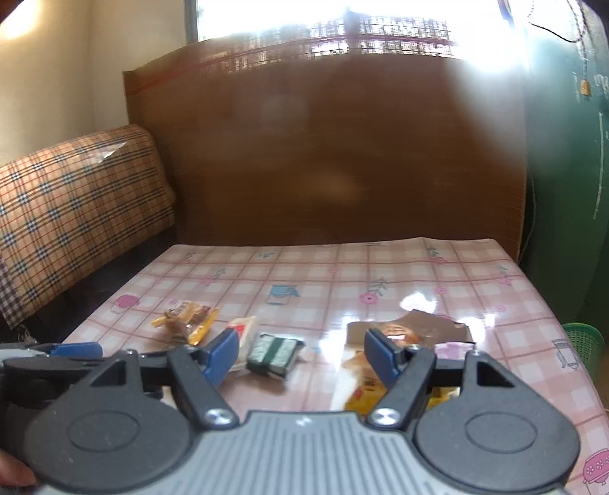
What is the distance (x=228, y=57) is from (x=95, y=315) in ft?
3.224

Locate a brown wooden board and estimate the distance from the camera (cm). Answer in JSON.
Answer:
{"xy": [342, 152], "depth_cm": 90.9}

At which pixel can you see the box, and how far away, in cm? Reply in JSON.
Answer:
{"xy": [437, 329], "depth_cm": 30.1}

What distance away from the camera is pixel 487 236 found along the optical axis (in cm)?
88.7

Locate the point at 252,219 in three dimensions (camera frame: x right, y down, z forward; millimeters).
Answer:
(-203, -179, 1075)

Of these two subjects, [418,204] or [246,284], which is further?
[418,204]

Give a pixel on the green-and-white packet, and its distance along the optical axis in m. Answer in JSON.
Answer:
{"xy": [274, 352], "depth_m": 0.318}

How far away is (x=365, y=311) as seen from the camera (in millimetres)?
401

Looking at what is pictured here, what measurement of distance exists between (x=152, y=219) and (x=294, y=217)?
0.553 metres

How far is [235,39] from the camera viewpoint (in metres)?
0.799

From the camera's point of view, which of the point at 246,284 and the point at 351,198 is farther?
the point at 351,198

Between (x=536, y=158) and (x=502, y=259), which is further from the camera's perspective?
(x=536, y=158)

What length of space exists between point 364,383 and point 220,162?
0.982 metres

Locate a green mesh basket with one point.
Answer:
(582, 347)

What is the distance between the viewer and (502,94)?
66.7cm

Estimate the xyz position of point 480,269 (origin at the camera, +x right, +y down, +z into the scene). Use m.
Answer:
(0.317, 0.007, 0.442)

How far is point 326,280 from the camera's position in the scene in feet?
1.581

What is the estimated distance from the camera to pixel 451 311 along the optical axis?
0.369 meters

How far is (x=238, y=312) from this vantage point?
0.424 meters

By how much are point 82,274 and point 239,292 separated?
0.648m

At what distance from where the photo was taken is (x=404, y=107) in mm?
799
